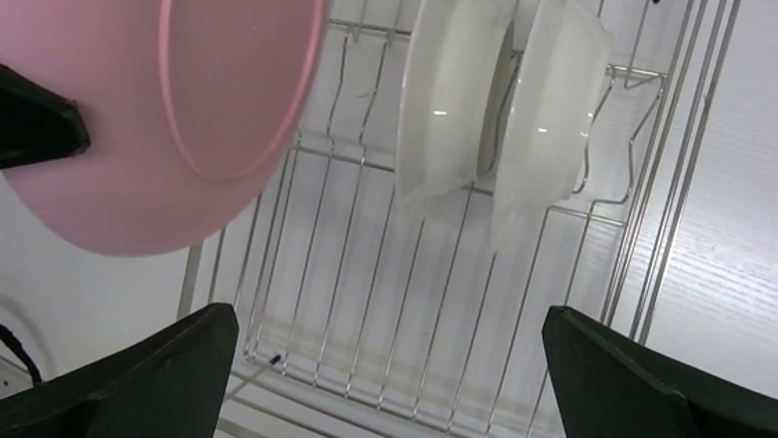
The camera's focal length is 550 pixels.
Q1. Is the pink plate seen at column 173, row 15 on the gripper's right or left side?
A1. Left

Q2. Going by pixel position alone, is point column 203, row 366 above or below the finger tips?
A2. Below

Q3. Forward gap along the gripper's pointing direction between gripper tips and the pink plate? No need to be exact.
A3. 7 centimetres

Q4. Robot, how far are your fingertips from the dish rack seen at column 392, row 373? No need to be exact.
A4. 33 centimetres

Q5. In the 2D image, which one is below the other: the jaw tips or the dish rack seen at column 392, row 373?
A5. The dish rack seen at column 392, row 373

